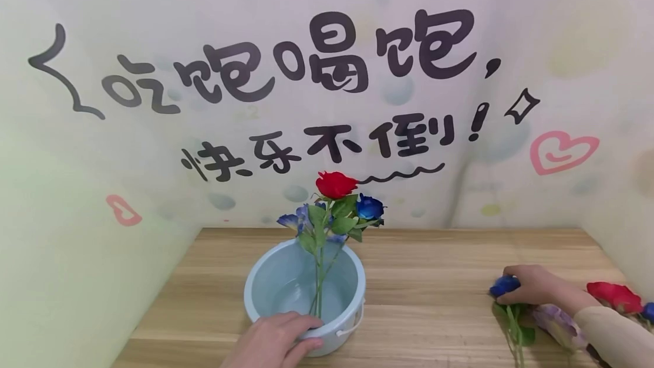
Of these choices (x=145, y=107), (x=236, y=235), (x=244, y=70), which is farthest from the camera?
(x=236, y=235)

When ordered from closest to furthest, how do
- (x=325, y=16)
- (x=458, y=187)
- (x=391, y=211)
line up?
(x=325, y=16) → (x=458, y=187) → (x=391, y=211)

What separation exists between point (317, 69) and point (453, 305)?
55.6 centimetres

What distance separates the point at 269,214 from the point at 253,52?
0.430 m

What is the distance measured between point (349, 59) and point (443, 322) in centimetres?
54.9

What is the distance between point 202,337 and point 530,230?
0.798 metres

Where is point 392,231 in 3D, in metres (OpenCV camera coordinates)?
(0.176, 0.138, 0.739)

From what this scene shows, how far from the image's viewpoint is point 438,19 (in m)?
0.379

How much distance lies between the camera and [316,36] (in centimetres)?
41.8

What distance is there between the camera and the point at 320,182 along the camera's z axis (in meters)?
0.499

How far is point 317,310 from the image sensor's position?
0.511 m

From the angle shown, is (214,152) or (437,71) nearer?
(437,71)

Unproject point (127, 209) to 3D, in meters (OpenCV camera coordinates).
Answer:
(-0.383, 0.054, 0.573)

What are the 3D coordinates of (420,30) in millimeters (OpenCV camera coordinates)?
(137, -246, 391)

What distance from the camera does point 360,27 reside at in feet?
1.314

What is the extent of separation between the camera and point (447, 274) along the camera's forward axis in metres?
0.609

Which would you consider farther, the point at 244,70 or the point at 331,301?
the point at 331,301

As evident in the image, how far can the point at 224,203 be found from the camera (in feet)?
2.292

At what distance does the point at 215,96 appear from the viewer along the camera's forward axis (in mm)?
486

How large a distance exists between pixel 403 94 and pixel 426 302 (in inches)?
17.76

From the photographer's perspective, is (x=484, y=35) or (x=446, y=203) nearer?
(x=484, y=35)

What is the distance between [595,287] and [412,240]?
14.17 inches

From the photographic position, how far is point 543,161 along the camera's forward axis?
0.561 metres
